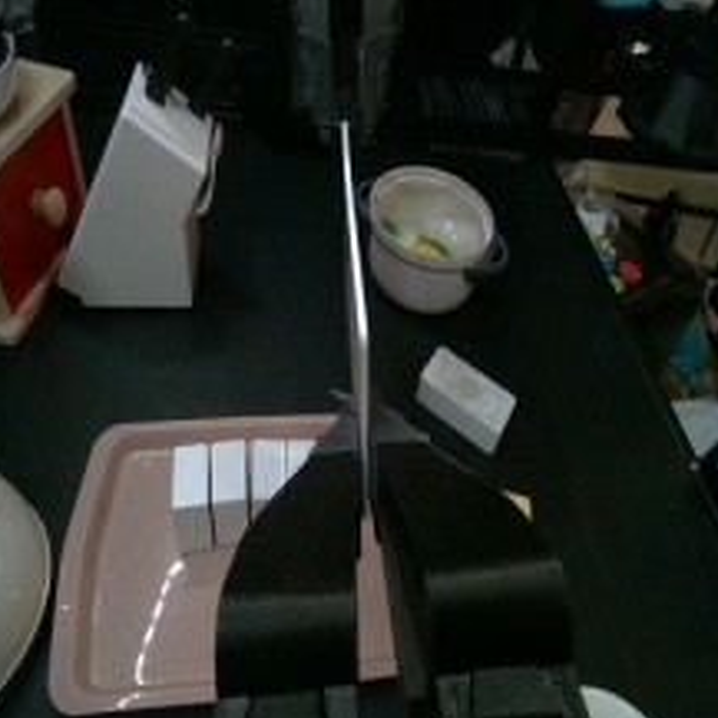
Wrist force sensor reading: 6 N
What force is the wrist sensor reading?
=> 6 N
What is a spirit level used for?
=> It is used to check whether a surface is perfectly horizontal or vertical.
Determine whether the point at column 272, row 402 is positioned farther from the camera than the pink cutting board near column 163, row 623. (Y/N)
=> Y.
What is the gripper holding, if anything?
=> It is holding a thin, flat metal object that looks like a blade, seen edge-on.
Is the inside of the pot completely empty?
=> No, it isn't.
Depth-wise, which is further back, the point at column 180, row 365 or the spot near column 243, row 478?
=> The point at column 180, row 365.
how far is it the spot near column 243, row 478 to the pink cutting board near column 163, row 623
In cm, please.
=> 7.5 centimeters.
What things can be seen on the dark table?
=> There is a pink tray with white blocks, a pale pot with dark handles, a light-coloured knife block, a speckled grey-white block, part of a round plate or bowl, and a wooden box with a red front.
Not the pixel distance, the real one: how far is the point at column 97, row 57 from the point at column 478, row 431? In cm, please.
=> 60.6 centimeters.
